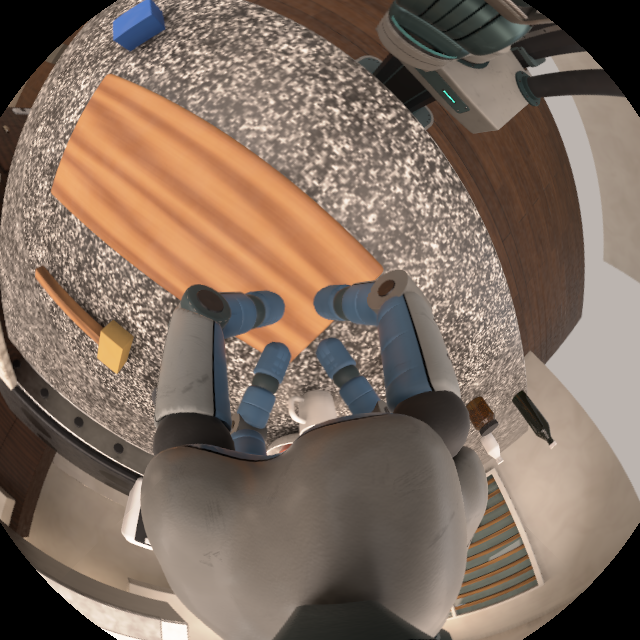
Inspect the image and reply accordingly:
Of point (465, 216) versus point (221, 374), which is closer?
point (221, 374)

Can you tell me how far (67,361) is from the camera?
34.9cm

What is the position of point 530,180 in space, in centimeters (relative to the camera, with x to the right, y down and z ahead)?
(166.2, -110.2, 99.9)

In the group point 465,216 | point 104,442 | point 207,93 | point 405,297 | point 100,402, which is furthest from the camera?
point 104,442

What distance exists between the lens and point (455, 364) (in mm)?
488

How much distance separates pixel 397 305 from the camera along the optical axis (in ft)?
0.25

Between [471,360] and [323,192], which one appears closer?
[323,192]

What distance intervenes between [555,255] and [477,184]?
56.77 inches

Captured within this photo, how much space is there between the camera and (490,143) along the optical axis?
88.2 centimetres

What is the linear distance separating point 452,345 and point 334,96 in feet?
1.70

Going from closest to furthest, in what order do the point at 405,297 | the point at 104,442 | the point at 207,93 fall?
the point at 405,297
the point at 207,93
the point at 104,442

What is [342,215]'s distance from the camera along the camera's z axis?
0.29m

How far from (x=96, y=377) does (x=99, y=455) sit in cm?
73.3

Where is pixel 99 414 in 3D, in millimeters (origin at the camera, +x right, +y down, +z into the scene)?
(-750, 322, 467)

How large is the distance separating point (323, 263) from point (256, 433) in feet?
0.79

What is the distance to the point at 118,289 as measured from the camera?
0.29 m

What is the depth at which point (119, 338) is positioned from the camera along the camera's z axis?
0.31 meters

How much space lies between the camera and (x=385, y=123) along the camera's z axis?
225 mm

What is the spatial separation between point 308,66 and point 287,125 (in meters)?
0.10

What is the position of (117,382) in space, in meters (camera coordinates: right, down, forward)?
(-0.513, 0.158, 0.401)

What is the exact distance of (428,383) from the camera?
0.05 metres

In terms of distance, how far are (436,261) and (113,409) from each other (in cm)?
91.4
